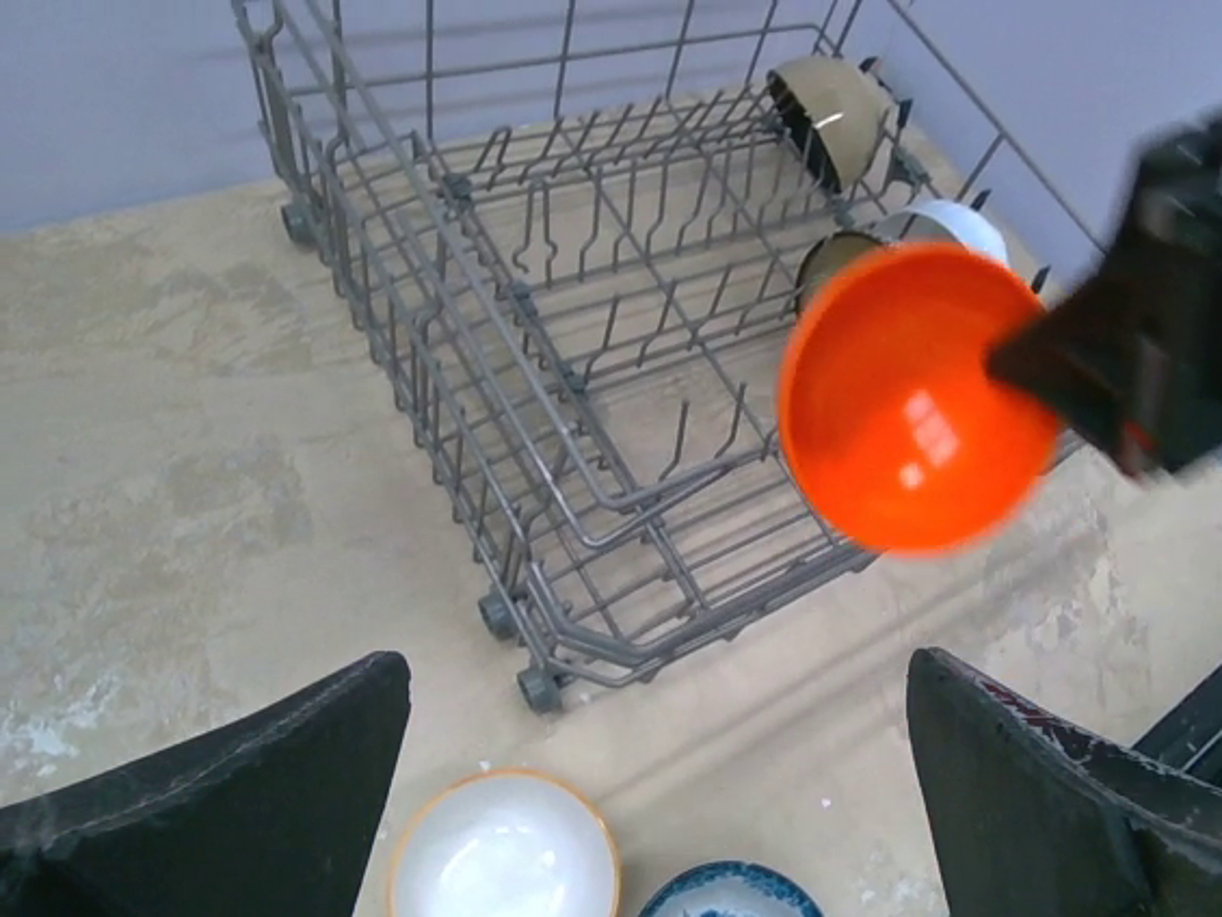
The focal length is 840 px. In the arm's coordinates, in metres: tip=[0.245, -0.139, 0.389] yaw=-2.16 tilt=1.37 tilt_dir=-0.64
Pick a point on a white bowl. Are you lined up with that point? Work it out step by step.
White bowl: pixel (507, 866)
Spot straight below the gripper: (519, 903)
Error right in the image ≈ -0.009 m
Error up in the image ≈ 0.018 m
Image right, in the arm's axes = (cos(yaw), sin(yaw)) = (cos(-2.16), sin(-2.16)) = (-0.556, -0.831)
Image up, in the arm's axes = (-sin(yaw), cos(yaw)) = (0.831, -0.556)
Move = error right × image right + error up × image up = -0.009 × (-0.556, -0.831) + 0.018 × (0.831, -0.556) = (0.020, -0.003) m
Goal = tip + move = (0.245, -0.139) + (0.020, -0.003) = (0.265, -0.142) m
Length of the move = √(0.020² + (-0.003)²) = 0.02022 m
Lined up (within 0.02 m)? 0.02022 ≥ 0.02, so no
